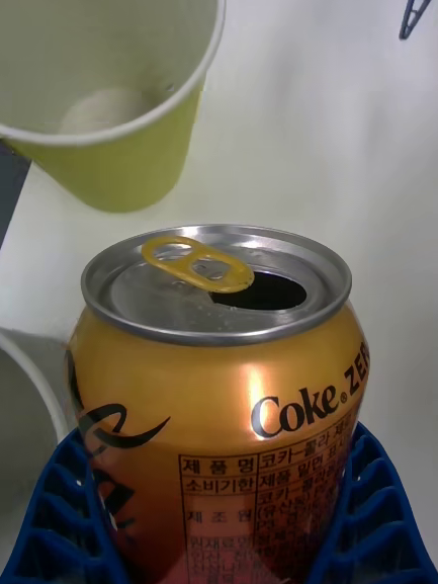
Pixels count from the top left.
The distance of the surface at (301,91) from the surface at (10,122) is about 35 cm.
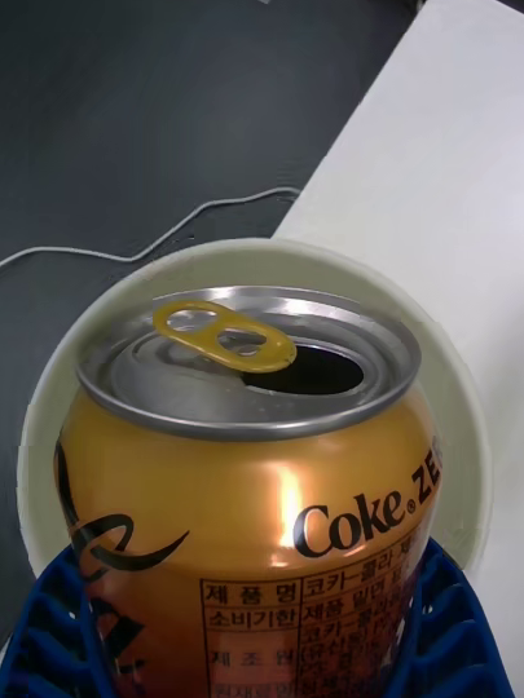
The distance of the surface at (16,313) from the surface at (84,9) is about 91 cm.
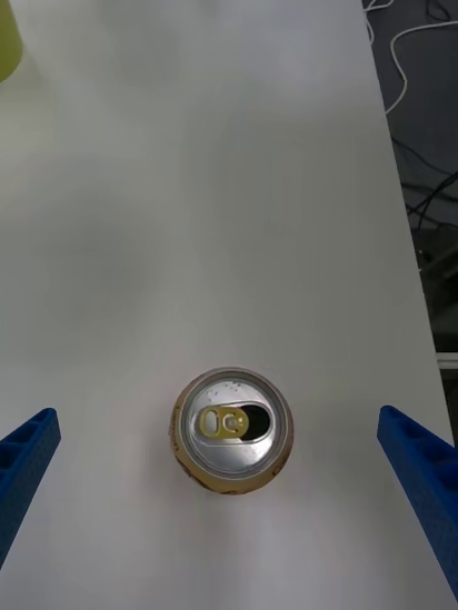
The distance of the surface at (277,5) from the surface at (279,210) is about 35 cm.
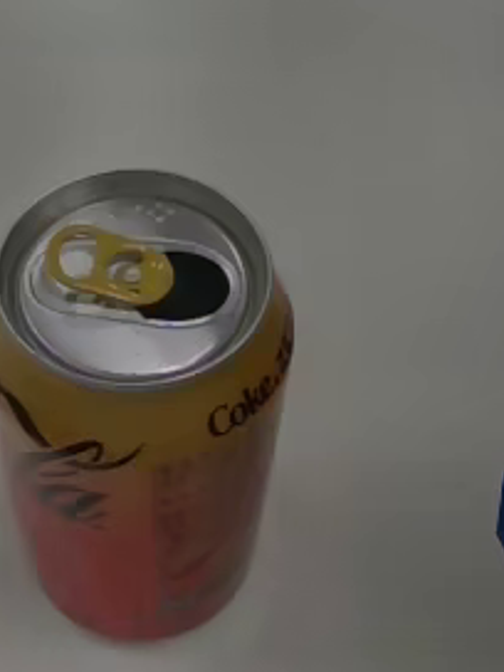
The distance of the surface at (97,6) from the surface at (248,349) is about 30 cm.
